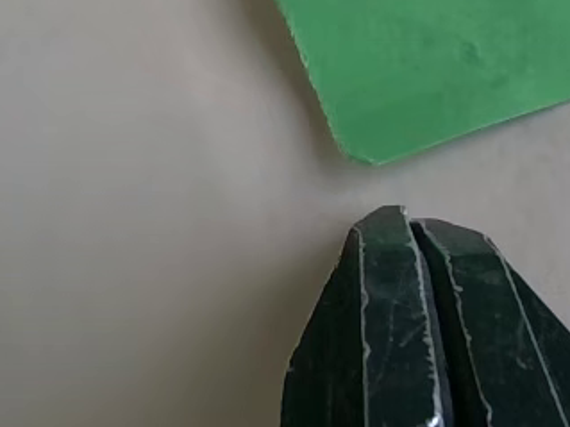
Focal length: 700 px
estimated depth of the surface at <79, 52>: 13.1 cm
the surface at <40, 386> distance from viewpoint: 10.9 cm
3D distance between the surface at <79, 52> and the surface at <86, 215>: 3.3 cm
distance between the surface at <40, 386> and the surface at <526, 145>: 8.1 cm
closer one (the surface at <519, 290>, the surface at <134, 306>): the surface at <519, 290>
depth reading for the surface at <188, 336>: 10.7 cm
